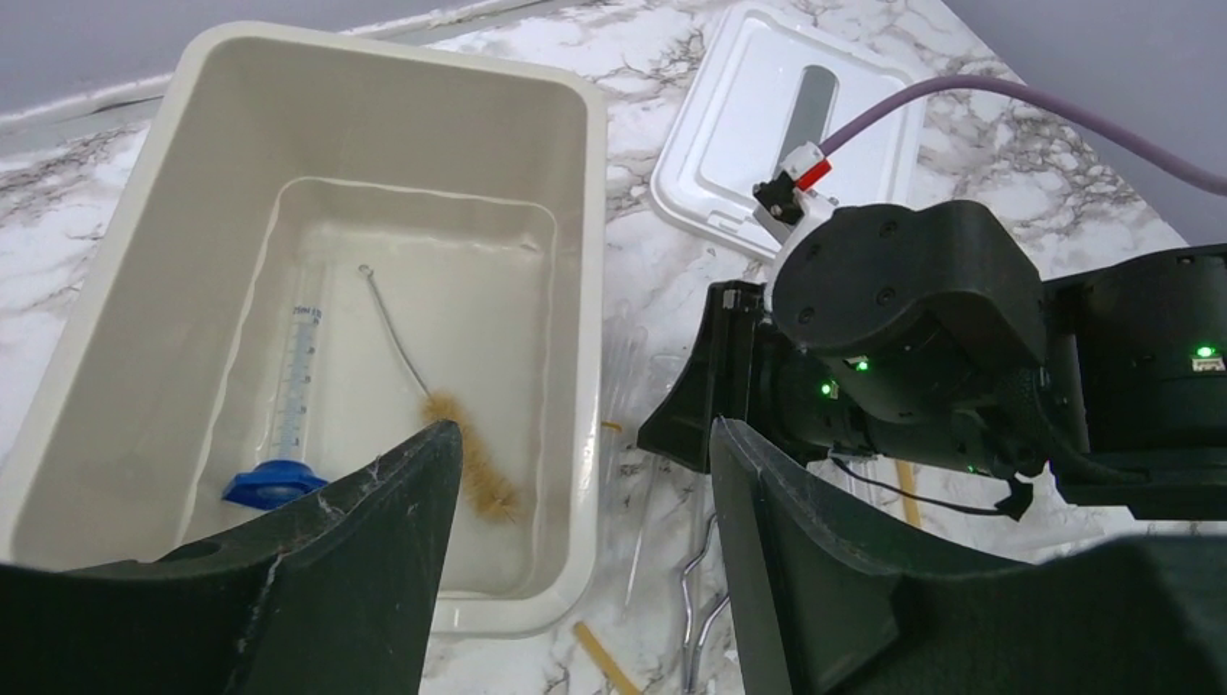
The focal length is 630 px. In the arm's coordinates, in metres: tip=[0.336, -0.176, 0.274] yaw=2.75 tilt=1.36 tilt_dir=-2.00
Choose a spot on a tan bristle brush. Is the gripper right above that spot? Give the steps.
Tan bristle brush: at (492, 495)
Where the gripper would land: (531, 574)
Gap right in the image ≈ -0.026 m
Gap up in the image ≈ 0.049 m
Image right, in the arm's axes = (cos(yaw), sin(yaw)) = (cos(2.75), sin(2.75)) = (-0.924, 0.382)
Image up, in the arm's axes = (-sin(yaw), cos(yaw)) = (-0.382, -0.924)
Move = gap right × image right + gap up × image up = -0.026 × (-0.924, 0.382) + 0.049 × (-0.382, -0.924) = (0.005, -0.055) m
Goal = tip + move = (0.336, -0.176) + (0.005, -0.055) = (0.341, -0.231) m
Length of the move = √(0.005² + (-0.055)²) = 0.055 m
Lined up (within 0.02 m)? 0.055 ≥ 0.02, so no
